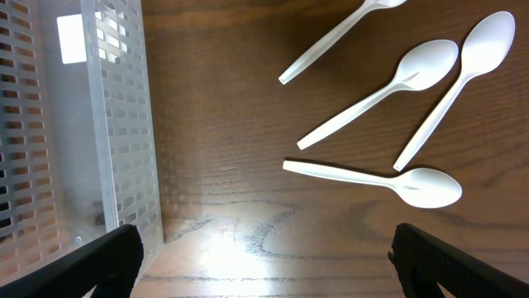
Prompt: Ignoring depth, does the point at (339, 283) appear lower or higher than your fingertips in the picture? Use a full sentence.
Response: In the picture, the point at (339, 283) appears lower than the fingertips.

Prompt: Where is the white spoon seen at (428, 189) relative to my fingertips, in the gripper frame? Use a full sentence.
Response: The gripper should go 15.3 cm to the right, 6.7 cm down and 13.8 cm forward.

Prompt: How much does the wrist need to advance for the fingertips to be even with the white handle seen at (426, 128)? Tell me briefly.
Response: About 15.9 cm along the axis.

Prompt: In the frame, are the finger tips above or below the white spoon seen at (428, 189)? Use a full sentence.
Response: The finger tips appear below the white spoon seen at (428, 189) in the frame.

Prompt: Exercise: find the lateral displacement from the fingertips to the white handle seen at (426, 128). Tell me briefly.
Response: Approximately 15.0 cm to the right.

